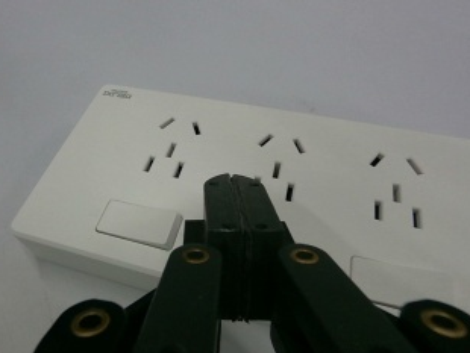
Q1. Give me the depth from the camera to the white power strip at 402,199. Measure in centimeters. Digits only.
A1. 12

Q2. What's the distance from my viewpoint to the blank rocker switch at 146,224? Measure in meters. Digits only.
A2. 0.12

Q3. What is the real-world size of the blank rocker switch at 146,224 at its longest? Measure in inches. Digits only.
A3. 1

